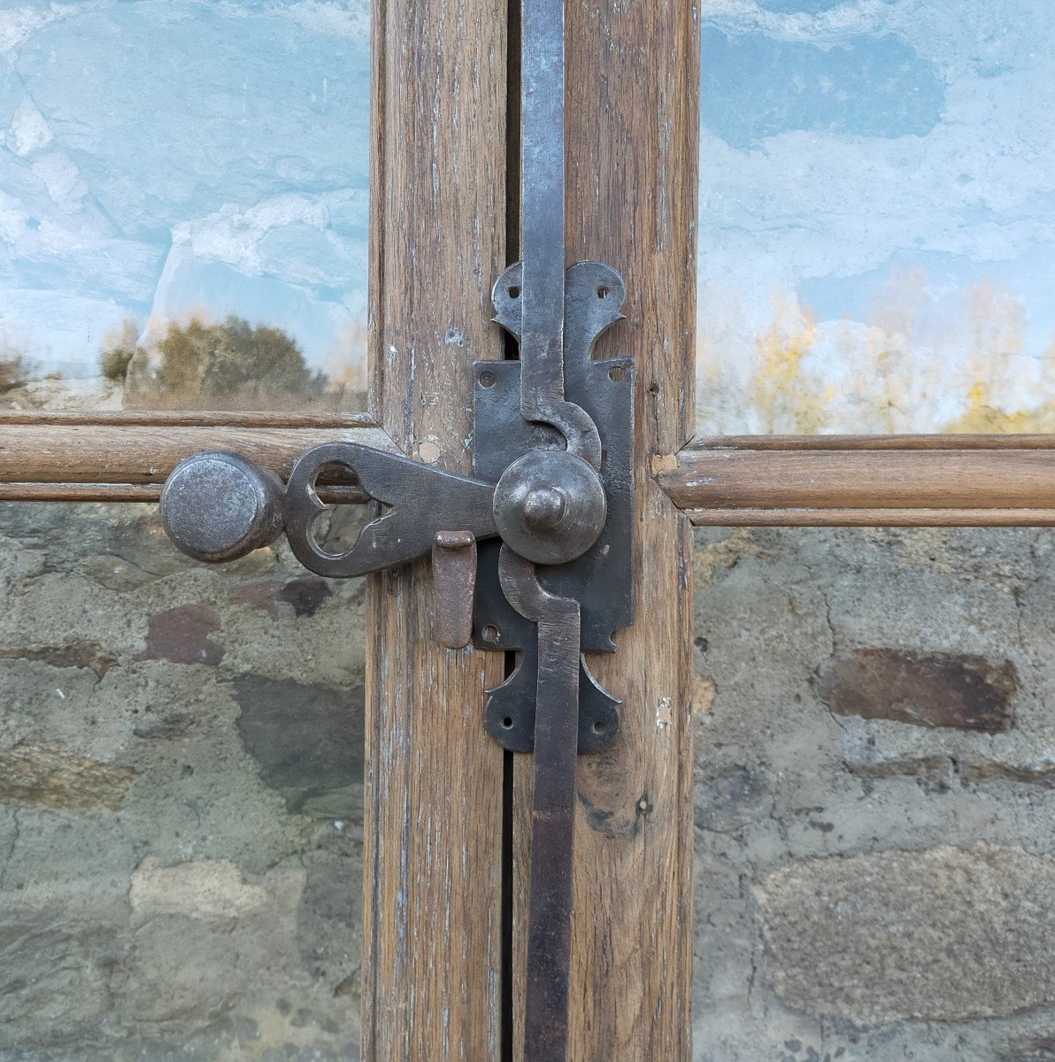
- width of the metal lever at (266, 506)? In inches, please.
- Best guess: 1.9 inches.
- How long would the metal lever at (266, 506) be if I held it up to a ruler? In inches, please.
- Somewhere around 4.9 inches.
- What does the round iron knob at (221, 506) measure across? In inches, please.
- I'd estimate 1.7 inches.
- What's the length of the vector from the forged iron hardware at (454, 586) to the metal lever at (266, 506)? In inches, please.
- Looks like 2.9 inches.
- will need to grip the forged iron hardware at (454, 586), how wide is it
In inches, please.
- Maybe 0.6 inches.
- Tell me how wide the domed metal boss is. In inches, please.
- I'd say 1.7 inches.
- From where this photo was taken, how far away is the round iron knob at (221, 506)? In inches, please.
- The round iron knob at (221, 506) sits about 16.4 inches away.
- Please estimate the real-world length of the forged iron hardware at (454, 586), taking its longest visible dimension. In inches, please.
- About 1.7 inches.
